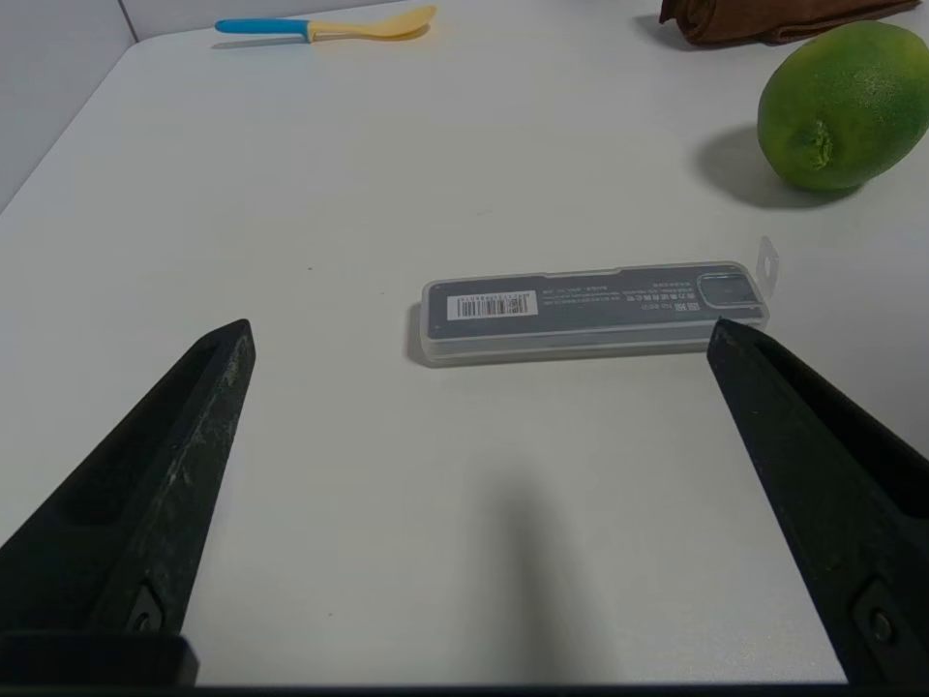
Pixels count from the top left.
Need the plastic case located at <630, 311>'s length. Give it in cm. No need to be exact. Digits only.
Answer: 12
